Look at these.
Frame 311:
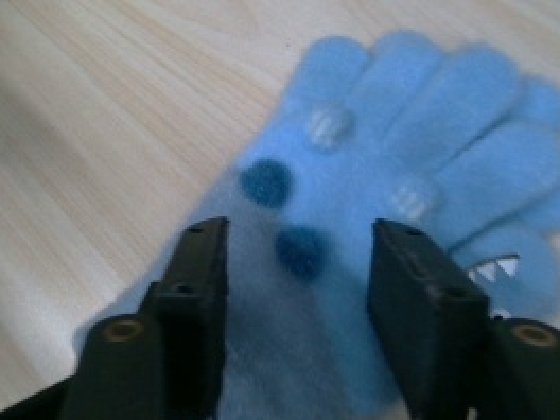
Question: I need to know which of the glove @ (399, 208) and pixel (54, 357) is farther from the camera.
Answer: Pixel (54, 357)

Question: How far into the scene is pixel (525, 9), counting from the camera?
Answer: Approx. 14.4 cm

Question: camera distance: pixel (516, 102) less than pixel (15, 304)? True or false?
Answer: True

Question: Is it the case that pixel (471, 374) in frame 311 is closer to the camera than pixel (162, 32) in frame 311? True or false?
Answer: True

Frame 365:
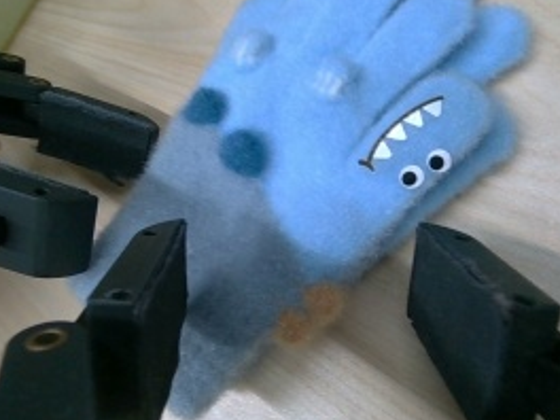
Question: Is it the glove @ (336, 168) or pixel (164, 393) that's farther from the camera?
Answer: The glove @ (336, 168)

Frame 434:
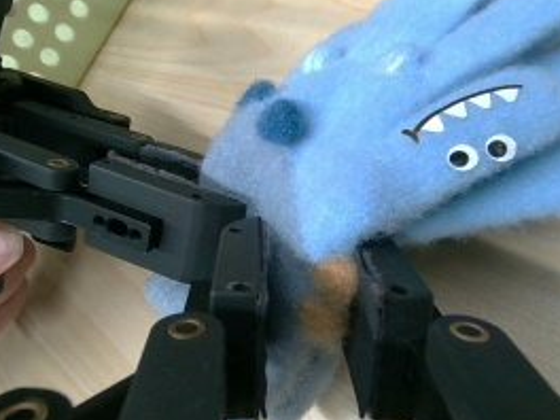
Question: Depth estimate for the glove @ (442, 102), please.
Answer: Approx. 8.9 cm

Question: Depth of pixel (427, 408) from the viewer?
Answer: Approx. 6.6 cm

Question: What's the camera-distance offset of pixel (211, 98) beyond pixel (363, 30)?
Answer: Approx. 8.8 cm

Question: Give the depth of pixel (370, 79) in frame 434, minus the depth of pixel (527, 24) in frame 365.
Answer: -2.3 cm

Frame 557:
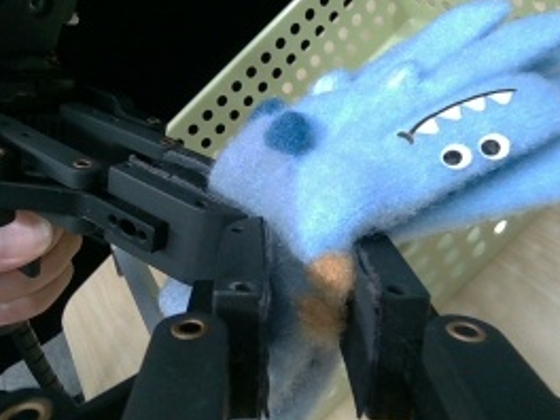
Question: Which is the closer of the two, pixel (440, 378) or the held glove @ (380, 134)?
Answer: Pixel (440, 378)

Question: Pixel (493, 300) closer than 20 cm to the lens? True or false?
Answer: False

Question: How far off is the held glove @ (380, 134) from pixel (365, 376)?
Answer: Approx. 4.7 cm

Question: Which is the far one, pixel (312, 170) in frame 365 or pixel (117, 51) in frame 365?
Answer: Pixel (117, 51) in frame 365

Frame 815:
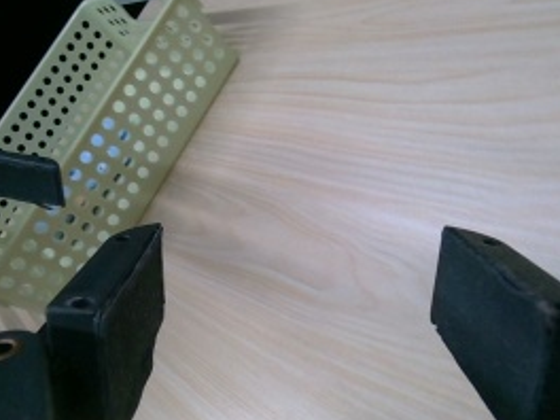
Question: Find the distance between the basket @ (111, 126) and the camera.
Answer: Approx. 34.0 cm

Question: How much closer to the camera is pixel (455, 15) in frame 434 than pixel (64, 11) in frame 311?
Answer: 7.6 cm

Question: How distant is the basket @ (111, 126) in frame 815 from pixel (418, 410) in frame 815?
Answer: Approx. 27.7 cm

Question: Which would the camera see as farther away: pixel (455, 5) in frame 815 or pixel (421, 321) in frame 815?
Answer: Pixel (455, 5) in frame 815

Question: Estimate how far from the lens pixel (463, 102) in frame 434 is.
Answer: Approx. 8.7 cm

